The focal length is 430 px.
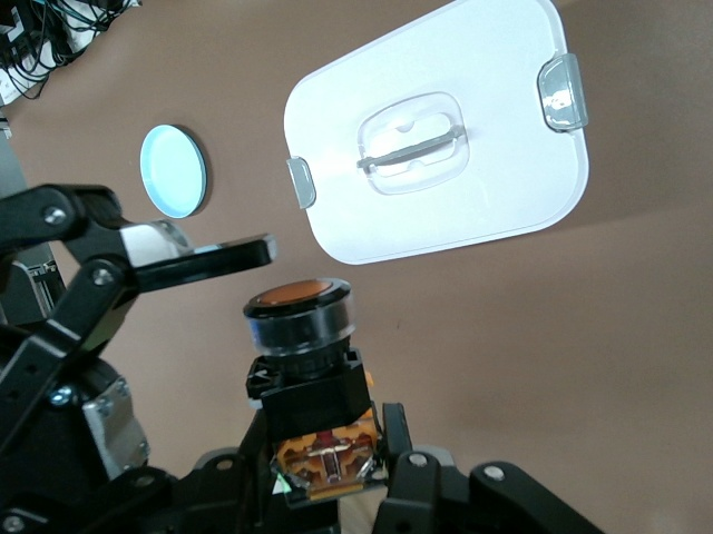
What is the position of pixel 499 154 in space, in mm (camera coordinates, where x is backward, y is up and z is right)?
(-432, 115, 141)

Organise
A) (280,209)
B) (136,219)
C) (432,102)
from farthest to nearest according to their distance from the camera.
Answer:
(136,219), (280,209), (432,102)

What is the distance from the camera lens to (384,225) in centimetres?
51.8

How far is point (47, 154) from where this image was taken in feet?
3.714

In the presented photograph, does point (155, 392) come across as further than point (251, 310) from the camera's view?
Yes

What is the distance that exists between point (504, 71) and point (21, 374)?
17.00 inches

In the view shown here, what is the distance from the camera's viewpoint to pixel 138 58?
871mm

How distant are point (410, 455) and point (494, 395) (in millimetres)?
611

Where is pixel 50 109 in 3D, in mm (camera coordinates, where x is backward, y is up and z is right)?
(-1070, 400, -773)

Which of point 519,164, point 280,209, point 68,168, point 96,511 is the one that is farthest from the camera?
point 68,168

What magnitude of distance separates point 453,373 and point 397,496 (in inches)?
24.90

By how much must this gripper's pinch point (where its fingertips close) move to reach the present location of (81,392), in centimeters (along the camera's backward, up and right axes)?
(-0.9, 1.0, -10.2)

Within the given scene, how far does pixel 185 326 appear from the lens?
1025mm

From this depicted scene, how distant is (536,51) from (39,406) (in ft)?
1.462

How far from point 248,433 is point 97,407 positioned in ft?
0.263

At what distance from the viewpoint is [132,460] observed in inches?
7.30

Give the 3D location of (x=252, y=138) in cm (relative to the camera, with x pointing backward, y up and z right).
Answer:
(-77.8, 23.6, -19.3)

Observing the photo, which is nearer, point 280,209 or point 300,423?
point 300,423

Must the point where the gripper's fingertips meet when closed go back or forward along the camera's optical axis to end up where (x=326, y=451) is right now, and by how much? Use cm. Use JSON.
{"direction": "back", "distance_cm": 2.9}

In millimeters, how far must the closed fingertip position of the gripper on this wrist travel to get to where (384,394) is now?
645

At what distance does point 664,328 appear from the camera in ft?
1.760

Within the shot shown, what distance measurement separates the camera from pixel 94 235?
0.165 m

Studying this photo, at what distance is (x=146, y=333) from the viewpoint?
44.06 inches

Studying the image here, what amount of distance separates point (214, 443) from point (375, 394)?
0.546 meters

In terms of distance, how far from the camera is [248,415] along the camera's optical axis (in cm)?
99.4

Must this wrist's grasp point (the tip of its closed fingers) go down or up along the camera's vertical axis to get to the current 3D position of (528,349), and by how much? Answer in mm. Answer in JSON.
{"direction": "down", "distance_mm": 59}

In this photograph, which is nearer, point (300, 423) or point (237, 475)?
point (237, 475)
